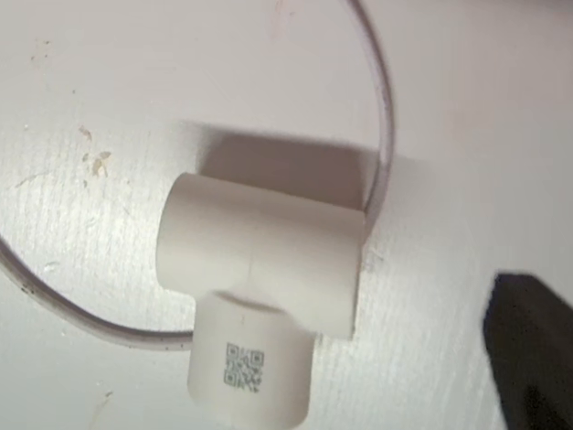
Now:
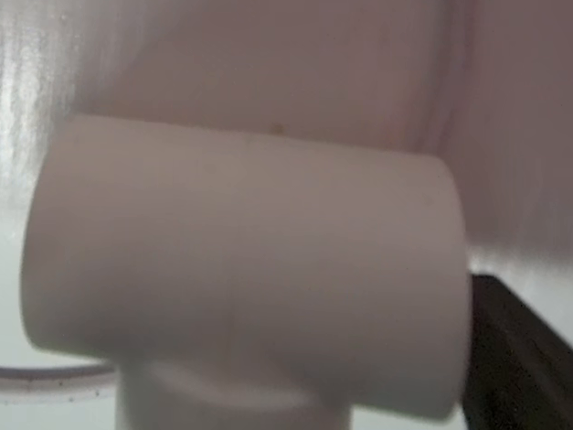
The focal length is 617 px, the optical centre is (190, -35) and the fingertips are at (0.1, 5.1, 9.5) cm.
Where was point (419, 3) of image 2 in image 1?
[364, 133]
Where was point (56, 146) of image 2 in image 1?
[172, 191]
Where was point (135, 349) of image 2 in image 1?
[204, 283]
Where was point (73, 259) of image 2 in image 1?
[180, 236]
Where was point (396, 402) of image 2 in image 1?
[332, 332]
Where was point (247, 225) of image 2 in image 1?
[262, 227]
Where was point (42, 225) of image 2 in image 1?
[169, 217]
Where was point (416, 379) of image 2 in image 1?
[336, 308]
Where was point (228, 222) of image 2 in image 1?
[253, 225]
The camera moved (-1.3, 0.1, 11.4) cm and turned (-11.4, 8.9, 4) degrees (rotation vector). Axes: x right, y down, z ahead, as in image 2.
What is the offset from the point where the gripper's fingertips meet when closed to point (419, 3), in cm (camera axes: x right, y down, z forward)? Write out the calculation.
Match in image 1: (364, 133)
Lens distortion: small
Corrected for the turn = (364, 133) rotated by (11.4, -8.9, -4) degrees = (267, -5)
Disparity in x = 267 − 419 = -152 px
Pixels from centre = 267 − 190 = 77 px
Depth = (focal length × move right − pixels from centre × move ahead) / disparity = (617 × (-1.3) − 77 × 11.4) / (-152) = (-802.1 − 877.8) / (-152) = -1679.9 / (-152) = 11.1 cm
Right of the camera = (x − centre x) × depth / focal length = (419 − 190) × 11.1 / 617 = 4.1 cm
Down from the camera = (y − centre y) × depth / focal length = (3 − (-35)) × 11.1 / 617 = 0.7 cm
From the fingertips = (right, down, depth) − fingertips = (4.1, 0.7, 11.1) − (0.1, 5.1, 9.5) = (4.0, -4.4, 1.6) cm
If I closed now, would that point be between the fingertips? no
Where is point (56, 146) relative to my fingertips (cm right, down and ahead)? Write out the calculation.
Match in image 1: (172, 191)
Lens distortion: small, but non-square pixels can throw off triangulation
Estimated depth ≈ 9.7 cm
Right of the camera = (x − centre x) × depth / focal length = (56 − 190) × 9.7 / 617 = -2.1 cm
Down from the camera = (y − centre y) × depth / focal length = (146 − (-35)) × 9.7 / 617 = 2.8 cm
From the fingertips = (right, down, depth) − fingertips = (-2.1, 2.8, 9.7) − (0.1, 5.1, 9.5) = (-2.2, -2.3, 0.2) cm
If I closed now, would that point be between the fingertips? no
